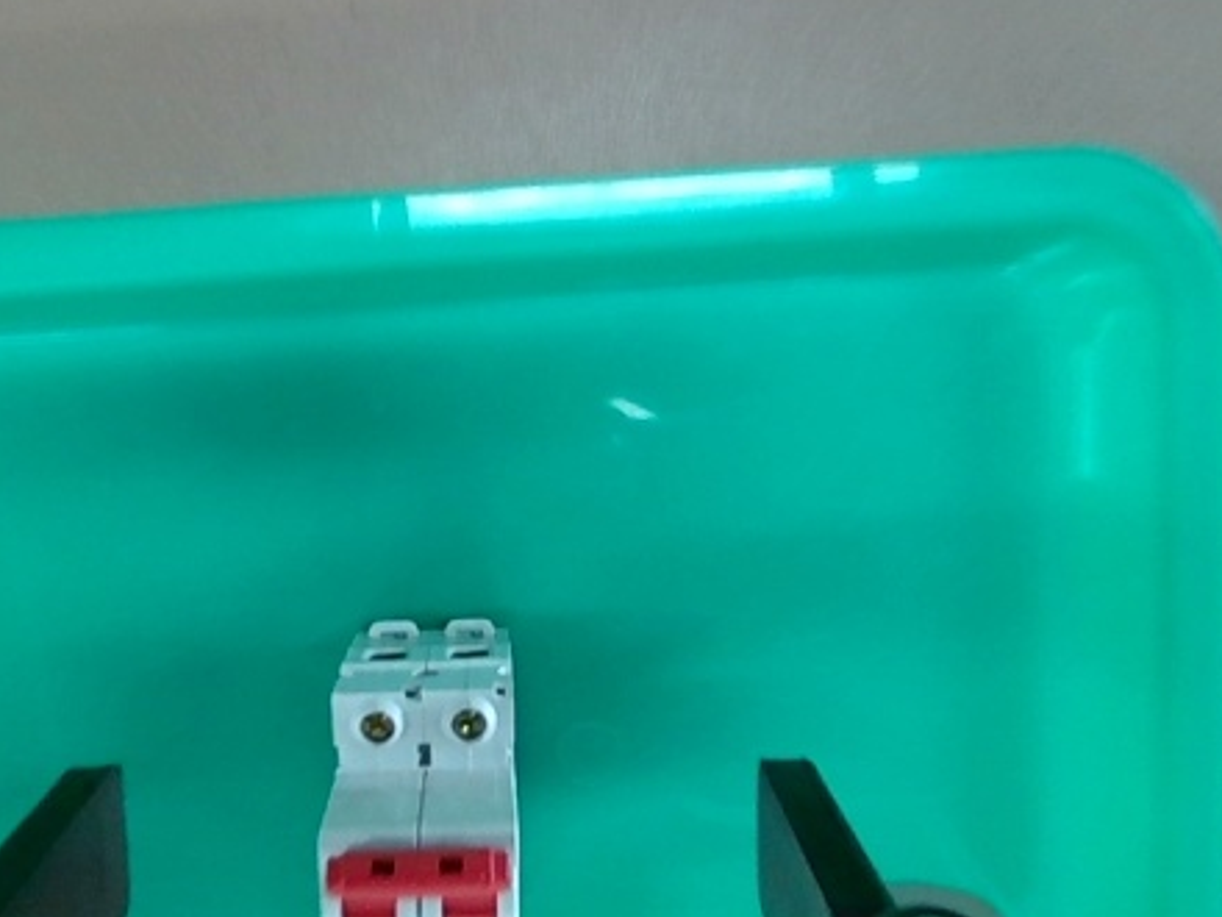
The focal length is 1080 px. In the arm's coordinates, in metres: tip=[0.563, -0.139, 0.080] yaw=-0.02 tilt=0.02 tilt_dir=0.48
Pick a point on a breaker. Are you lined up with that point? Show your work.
Breaker: pixel (429, 829)
Spot straight below the gripper: (453, 649)
Offset right in the picture: about -0.004 m
Offset up in the picture: about -0.021 m
Picture right, in the arm's axes = (cos(yaw), sin(yaw)) = (cos(-0.02), sin(-0.02)) = (1.000, -0.020)
Picture up, in the arm's axes = (-sin(yaw), cos(yaw)) = (0.020, 1.000)
Move = offset right * picture right + offset up * picture up = -0.004 * (1.000, -0.020) + (-0.021) * (0.020, 1.000) = (-0.004, -0.021) m
New position = tip + move = (0.563, -0.139) + (-0.004, -0.021) = (0.559, -0.160) m
Length of the move = sqrt((-0.004)^2 + (-0.021)^2) = 0.021 m
Lined up (within 0.02 m)? 0.021 >= 0.02, so no
